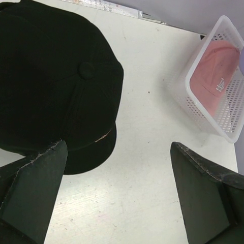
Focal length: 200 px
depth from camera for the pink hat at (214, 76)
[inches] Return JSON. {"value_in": 24.1}
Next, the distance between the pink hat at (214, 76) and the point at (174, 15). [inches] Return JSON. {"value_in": 9.4}
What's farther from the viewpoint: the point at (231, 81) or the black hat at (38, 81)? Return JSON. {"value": "point at (231, 81)"}
